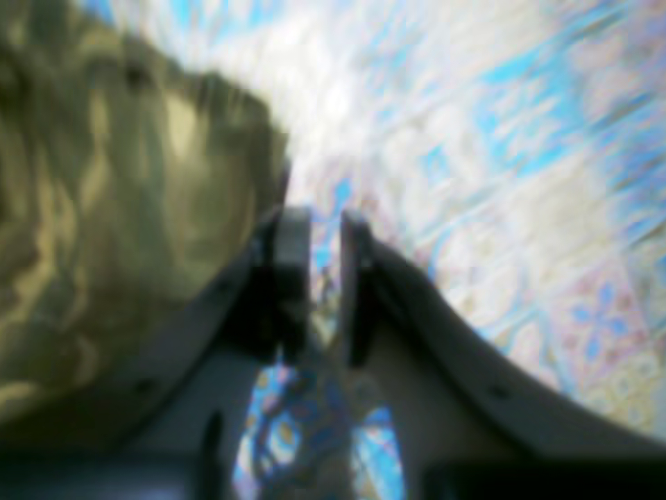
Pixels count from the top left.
Where along the depth axis is the spot at <572, 64>, counting from the camera? [inches] Answer in JSON.
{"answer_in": 11.9}
Which is closest to the camera between the spot at <491, 187> and the T-shirt located at <46, 208>? Answer in JSON.
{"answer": "T-shirt located at <46, 208>"}
How far is the spot at <286, 194> from me, looking through this camera? [inches] Answer in JSON.
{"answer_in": 9.9}
What's the camera's distance to the spot at <371, 141>? [inches] Answer in JSON.
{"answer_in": 10.4}
camera to the spot at <134, 186> distance pls
[inches] Answer in JSON.
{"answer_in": 9.1}
